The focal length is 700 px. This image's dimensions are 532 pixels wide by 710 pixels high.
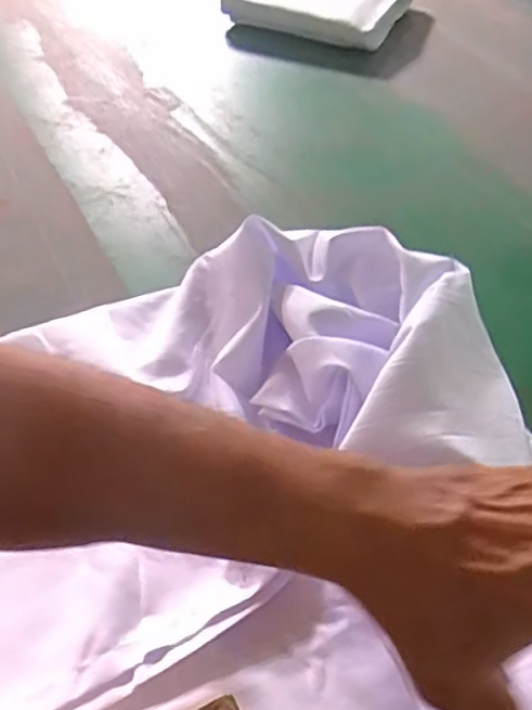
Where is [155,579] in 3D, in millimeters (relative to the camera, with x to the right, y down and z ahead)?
(-75, 152, 465)

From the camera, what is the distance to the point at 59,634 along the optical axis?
431 mm

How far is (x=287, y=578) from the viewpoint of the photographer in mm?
446

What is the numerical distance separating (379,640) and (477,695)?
146 millimetres

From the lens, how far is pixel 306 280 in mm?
583

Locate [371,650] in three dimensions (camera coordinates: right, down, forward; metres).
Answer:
(0.066, 0.186, 0.431)

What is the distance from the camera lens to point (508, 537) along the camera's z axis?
0.287 meters

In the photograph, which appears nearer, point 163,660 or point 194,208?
point 163,660

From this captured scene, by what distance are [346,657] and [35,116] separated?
0.732 metres

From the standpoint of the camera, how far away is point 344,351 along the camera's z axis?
1.640 feet

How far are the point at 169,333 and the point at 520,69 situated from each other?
604mm

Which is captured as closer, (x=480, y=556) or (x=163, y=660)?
(x=480, y=556)

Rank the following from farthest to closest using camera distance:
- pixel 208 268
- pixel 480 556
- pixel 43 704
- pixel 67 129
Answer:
pixel 67 129 → pixel 208 268 → pixel 43 704 → pixel 480 556

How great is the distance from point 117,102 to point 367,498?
0.753 m

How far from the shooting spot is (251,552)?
0.290 metres

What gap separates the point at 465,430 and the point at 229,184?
43.1 cm

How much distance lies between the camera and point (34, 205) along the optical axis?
2.485ft

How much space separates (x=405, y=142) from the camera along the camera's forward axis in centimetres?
79.5

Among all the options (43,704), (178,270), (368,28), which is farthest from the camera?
(368,28)

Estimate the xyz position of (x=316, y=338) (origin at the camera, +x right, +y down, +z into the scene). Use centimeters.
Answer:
(3.7, -1.2, 51.6)

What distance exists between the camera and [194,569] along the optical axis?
468 millimetres

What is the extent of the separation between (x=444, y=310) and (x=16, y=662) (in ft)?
1.173

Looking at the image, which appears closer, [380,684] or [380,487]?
[380,487]
